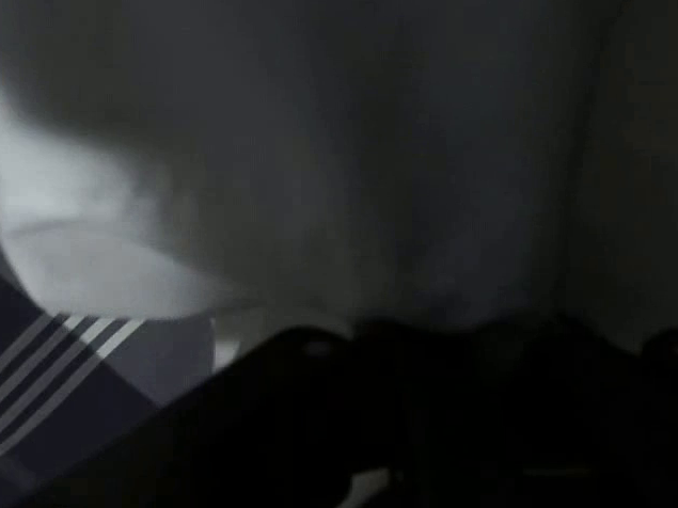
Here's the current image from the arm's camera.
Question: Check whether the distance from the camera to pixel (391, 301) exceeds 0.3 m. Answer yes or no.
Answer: no

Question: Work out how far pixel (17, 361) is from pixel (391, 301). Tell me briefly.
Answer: They're about 0.302 m apart.

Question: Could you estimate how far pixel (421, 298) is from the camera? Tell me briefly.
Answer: Somewhere near 0.125 m.

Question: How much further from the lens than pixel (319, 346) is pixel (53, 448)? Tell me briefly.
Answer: by 0.277 m

